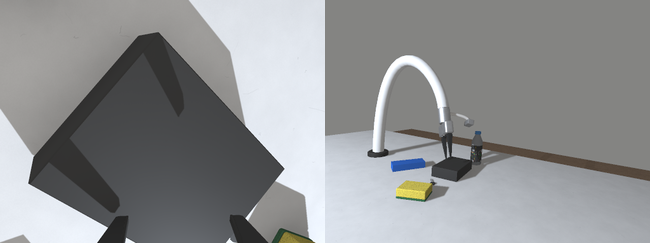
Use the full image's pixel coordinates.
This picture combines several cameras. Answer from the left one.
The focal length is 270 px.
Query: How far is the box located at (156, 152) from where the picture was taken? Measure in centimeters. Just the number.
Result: 16.8
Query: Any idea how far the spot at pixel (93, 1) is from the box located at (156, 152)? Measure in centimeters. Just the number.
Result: 10.6
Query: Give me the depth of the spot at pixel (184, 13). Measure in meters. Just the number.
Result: 0.197
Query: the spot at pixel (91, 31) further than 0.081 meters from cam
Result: Yes.
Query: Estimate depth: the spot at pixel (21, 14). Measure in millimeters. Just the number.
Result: 160
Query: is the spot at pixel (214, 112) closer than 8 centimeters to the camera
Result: No.
